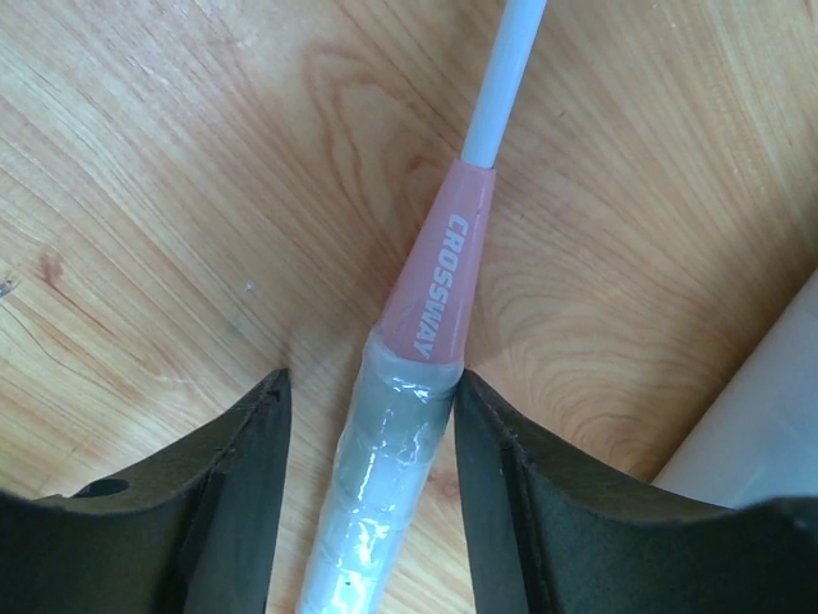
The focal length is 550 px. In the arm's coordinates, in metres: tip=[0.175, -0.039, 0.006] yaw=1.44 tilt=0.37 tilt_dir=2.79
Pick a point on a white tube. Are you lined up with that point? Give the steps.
White tube: pixel (403, 390)
Spot straight below the gripper: (372, 376)
Error right in the picture ≈ 0.006 m
Error up in the picture ≈ 0.008 m (measured parallel to the ground, though from here the point appears below the landing spot)
Picture right, in the arm's axes = (cos(yaw), sin(yaw)) = (cos(1.44), sin(1.44)) = (0.130, 0.991)
Picture up, in the arm's axes = (-sin(yaw), cos(yaw)) = (-0.991, 0.130)
Move = error right * picture right + error up * picture up = 0.006 * (0.130, 0.991) + 0.008 * (-0.991, 0.130) = (-0.007, 0.007) m
New position = tip + move = (0.175, -0.039) + (-0.007, 0.007) = (0.168, -0.032) m
Length of the move = sqrt((-0.007)^2 + 0.007^2) = 0.010 m
Lined up (within 0.02 m)? 0.010 < 0.02, so yes
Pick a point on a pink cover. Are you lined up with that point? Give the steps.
Pink cover: pixel (430, 303)
Spot straight below the gripper: (372, 376)
Error right in the picture ≈ 0.011 m
Error up in the picture ≈ 0.029 m
Picture right, in the arm's axes = (cos(yaw), sin(yaw)) = (cos(1.44), sin(1.44)) = (0.130, 0.991)
Picture up, in the arm's axes = (-sin(yaw), cos(yaw)) = (-0.991, 0.130)
Move = error right * picture right + error up * picture up = 0.011 * (0.130, 0.991) + 0.029 * (-0.991, 0.130) = (-0.027, 0.015) m
New position = tip + move = (0.175, -0.039) + (-0.027, 0.015) = (0.148, -0.024) m
Length of the move = sqrt((-0.027)^2 + 0.015^2) = 0.031 m
Lined up (within 0.02 m)? 0.031 >= 0.02, so no
